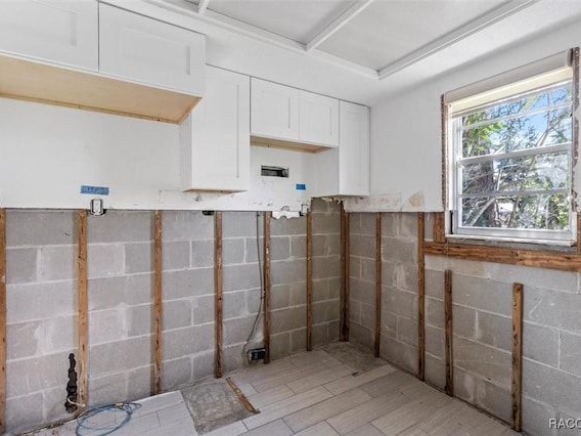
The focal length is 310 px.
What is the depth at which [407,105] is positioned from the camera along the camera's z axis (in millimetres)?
2781

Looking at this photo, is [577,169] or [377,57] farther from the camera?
[377,57]

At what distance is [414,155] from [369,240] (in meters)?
0.97

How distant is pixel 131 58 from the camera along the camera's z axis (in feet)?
5.65

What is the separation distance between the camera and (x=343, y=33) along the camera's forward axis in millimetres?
1960

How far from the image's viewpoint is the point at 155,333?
2.53m

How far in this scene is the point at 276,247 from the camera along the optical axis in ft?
10.3

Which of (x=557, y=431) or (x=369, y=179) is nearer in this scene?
(x=557, y=431)

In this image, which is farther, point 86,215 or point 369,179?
point 369,179

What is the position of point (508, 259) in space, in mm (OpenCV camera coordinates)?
(1488, 282, 2104)

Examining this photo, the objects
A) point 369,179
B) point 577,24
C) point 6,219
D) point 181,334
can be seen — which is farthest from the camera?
point 369,179

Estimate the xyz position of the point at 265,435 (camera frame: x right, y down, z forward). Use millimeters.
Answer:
(-163, 1423, 2061)

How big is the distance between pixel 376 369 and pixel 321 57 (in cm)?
268

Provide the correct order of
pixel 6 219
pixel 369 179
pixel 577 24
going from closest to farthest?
1. pixel 577 24
2. pixel 6 219
3. pixel 369 179

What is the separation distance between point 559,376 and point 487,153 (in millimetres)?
1538

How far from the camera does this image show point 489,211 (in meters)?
2.35

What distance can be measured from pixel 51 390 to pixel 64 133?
1769 millimetres

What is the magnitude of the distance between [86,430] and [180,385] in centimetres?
68

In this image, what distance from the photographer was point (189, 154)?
2.35 m

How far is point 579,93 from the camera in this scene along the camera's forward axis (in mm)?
1760

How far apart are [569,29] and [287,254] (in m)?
2.61

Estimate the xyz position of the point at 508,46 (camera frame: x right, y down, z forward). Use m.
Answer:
(1.42, -1.11, 2.01)

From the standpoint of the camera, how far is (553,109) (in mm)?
1978
